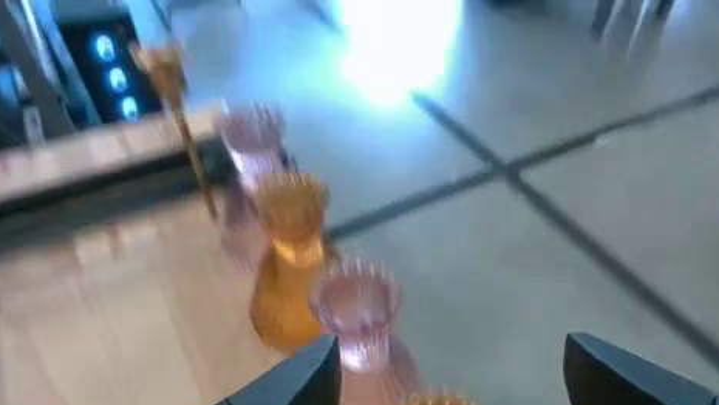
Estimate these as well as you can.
If the gold candlestick at (x=160, y=61) were reflected across the gripper in the camera view, which side of the gripper would it end up on, left or right?
right
In a sideways sweep starting at the far left edge of the camera view, does the gripper line up with the gold candlestick at (x=160, y=61) before or after its current spot?
before
